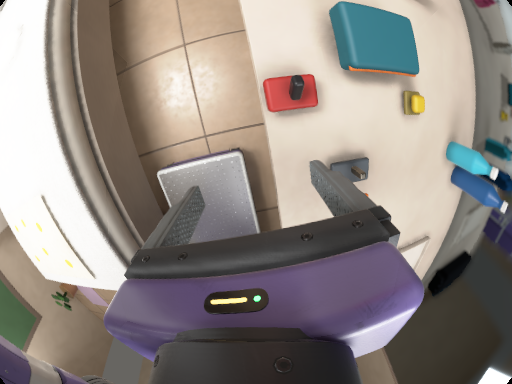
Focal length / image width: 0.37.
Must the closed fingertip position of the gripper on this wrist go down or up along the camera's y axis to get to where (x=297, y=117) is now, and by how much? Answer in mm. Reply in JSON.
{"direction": "up", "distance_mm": 137}

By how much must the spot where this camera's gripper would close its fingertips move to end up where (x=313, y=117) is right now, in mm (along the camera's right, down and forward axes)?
(114, -139, 159)

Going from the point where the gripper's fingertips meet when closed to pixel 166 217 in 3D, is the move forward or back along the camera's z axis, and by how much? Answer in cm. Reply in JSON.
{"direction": "back", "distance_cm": 5.3}

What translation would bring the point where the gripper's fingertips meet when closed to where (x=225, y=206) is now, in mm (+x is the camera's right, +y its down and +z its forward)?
(-180, 94, 931)

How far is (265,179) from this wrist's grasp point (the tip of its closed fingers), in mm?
1081

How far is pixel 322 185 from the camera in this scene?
0.145 meters

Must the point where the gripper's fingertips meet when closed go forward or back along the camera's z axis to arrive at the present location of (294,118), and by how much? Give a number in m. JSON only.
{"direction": "forward", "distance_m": 0.159}

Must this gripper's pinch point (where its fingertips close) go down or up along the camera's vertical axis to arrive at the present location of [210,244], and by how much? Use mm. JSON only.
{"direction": "down", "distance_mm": 30}

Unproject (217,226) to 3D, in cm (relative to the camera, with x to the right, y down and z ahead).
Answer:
(-24.5, 21.9, 118.0)

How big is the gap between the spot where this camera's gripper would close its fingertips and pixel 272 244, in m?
0.121

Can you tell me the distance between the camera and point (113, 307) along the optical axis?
4.7 cm

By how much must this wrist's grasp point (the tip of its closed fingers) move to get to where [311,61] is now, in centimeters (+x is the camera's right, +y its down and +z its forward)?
(10.6, -24.0, 10.7)

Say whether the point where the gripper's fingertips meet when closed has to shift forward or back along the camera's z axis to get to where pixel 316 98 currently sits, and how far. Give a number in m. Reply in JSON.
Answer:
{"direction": "forward", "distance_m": 0.102}

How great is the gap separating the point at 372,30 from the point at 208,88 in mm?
969

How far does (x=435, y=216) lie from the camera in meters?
0.514

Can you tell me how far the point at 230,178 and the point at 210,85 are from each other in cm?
56.2

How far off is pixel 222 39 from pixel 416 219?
1.282m

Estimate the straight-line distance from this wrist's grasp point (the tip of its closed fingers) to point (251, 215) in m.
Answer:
0.984

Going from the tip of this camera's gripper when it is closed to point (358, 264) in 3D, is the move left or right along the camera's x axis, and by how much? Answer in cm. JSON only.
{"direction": "right", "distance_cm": 3.1}

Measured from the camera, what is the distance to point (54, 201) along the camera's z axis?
0.533 m
